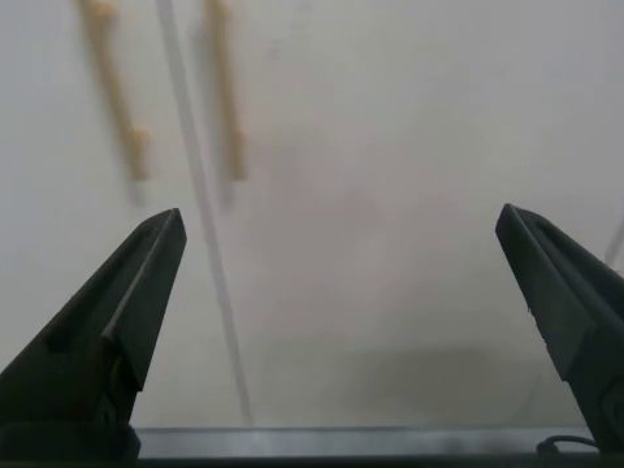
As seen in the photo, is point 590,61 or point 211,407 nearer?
point 590,61

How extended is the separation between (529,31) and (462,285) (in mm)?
255

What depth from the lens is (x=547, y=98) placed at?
1.074 feet

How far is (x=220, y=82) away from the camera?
12.42 inches

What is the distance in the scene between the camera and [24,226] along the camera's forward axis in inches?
15.66

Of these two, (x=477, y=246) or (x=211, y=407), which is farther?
(x=211, y=407)

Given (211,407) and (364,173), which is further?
(211,407)

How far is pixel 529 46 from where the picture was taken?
0.303 metres

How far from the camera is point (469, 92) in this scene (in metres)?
0.324

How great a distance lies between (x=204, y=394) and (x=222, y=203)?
1.102 ft

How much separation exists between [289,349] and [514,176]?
323 mm

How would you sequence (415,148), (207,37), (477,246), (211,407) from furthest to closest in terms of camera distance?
(211,407), (477,246), (415,148), (207,37)

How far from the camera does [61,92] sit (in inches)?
12.54

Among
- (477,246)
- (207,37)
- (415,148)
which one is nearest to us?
(207,37)

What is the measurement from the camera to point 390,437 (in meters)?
0.758

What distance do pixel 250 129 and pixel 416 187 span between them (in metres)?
0.154

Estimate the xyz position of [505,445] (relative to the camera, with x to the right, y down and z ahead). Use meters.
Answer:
(0.346, 0.379, 0.736)

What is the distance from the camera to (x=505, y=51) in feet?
1.001

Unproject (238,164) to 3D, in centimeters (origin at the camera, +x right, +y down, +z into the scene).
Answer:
(-6.3, -5.9, 36.0)

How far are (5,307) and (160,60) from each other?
0.356 metres

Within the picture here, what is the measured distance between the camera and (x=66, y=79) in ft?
1.025

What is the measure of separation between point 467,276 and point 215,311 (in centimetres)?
28.2

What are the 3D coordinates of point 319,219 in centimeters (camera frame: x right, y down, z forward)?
(0.7, -1.4, 39.7)
